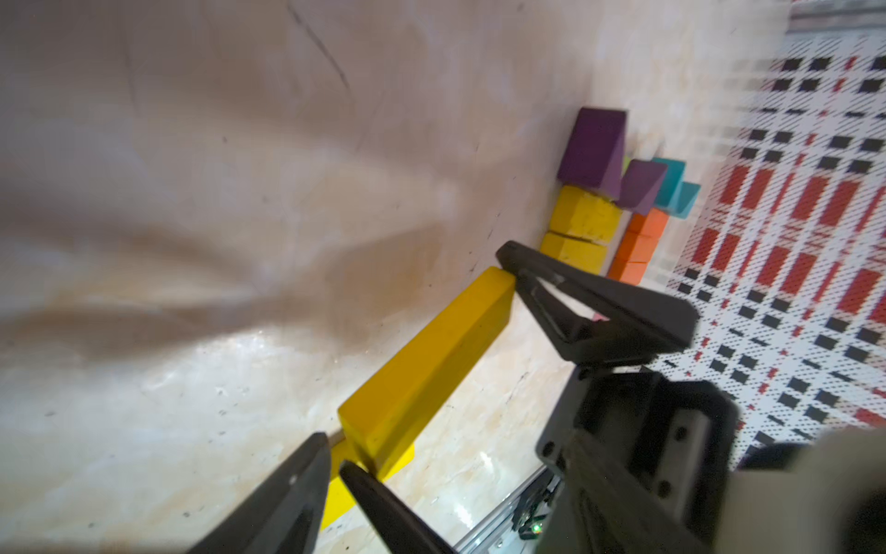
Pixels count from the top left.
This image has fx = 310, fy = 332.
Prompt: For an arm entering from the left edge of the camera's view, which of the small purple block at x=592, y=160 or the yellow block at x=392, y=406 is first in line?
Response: the yellow block

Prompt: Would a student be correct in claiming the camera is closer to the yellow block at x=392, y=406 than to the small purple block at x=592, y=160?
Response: yes

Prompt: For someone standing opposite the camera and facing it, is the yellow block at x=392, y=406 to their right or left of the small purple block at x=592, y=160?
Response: right

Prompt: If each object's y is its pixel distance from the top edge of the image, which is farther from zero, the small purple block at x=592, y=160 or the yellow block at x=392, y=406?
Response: the yellow block

